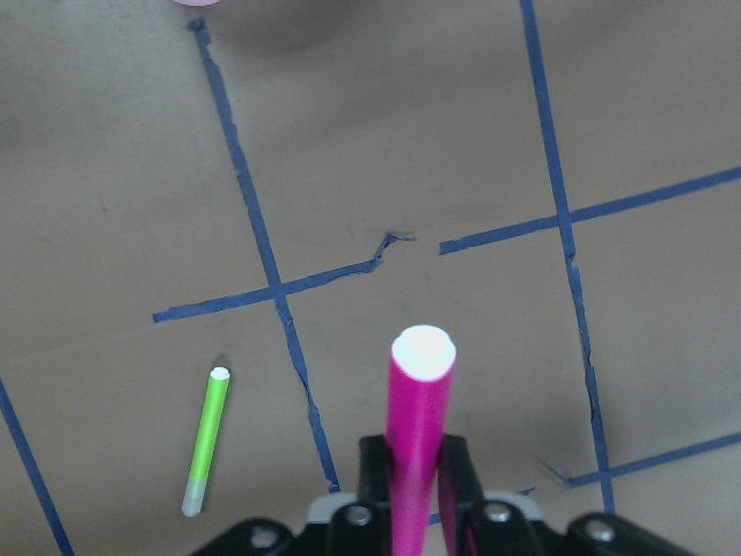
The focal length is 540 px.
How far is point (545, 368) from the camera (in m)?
0.459
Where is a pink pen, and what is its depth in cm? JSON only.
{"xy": [423, 353], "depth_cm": 12.6}
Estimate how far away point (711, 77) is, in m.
0.419
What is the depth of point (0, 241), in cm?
40.8
